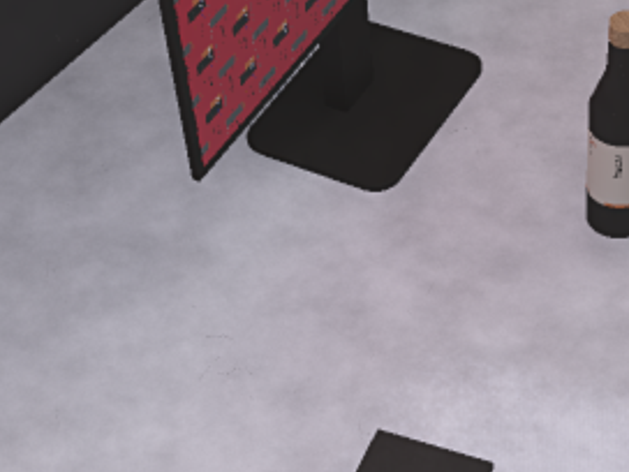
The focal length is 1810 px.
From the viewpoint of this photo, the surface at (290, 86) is 184 centimeters away.
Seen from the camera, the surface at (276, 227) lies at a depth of 171 centimeters.
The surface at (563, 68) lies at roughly 184 centimeters from the camera.
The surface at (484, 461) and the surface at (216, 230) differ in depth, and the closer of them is the surface at (484, 461).
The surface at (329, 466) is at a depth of 151 centimeters.
